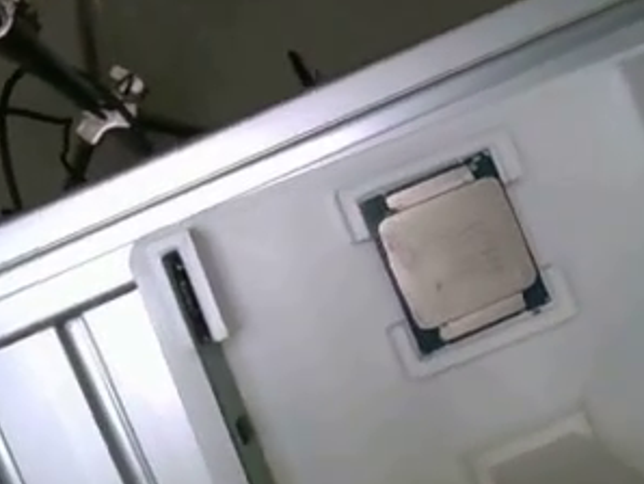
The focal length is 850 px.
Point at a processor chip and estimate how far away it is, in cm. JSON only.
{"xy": [452, 243], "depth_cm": 26.6}
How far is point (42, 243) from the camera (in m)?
0.28
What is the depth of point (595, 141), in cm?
28.2
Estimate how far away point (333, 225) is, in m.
0.28
